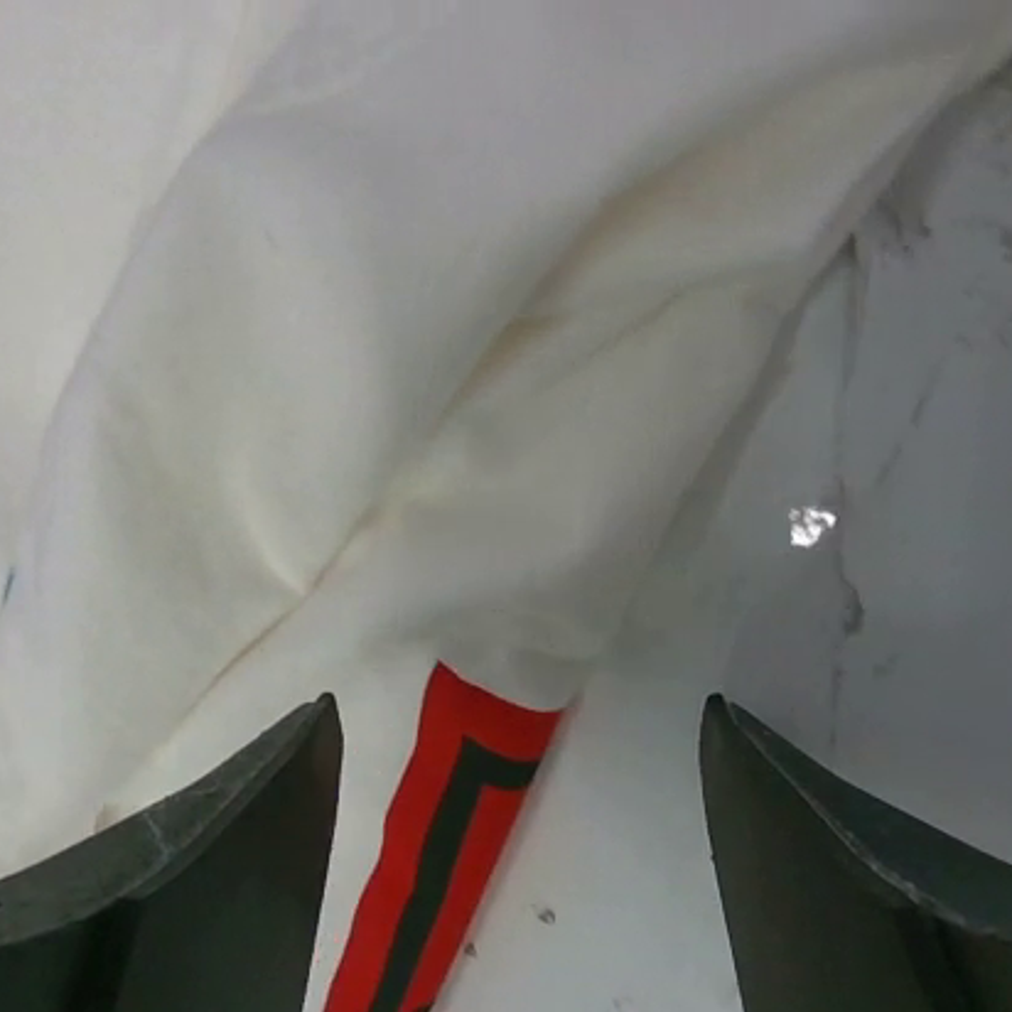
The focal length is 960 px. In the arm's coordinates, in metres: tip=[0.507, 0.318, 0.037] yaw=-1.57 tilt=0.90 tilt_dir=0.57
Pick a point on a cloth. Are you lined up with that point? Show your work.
Cloth: pixel (303, 350)
Going straight down, the gripper lands at: (577, 701)
Offset right in the image ≈ -0.035 m
Offset up in the image ≈ 0.058 m
Image right, in the arm's axes = (cos(yaw), sin(yaw)) = (cos(-1.57), sin(-1.57)) = (0.001, -1.000)
Image up, in the arm's axes = (-sin(yaw), cos(yaw)) = (1.000, 0.001)
Move = offset right * image right + offset up * image up = -0.035 * (0.001, -1.000) + 0.058 * (1.000, 0.001) = (0.058, 0.035) m
Target = tip + move = (0.507, 0.318) + (0.058, 0.035) = (0.565, 0.353) m
Length of the move = sqrt(0.058^2 + 0.035^2) = 0.068 m
Lined up (within 0.02 m)? 0.068 >= 0.02, so no
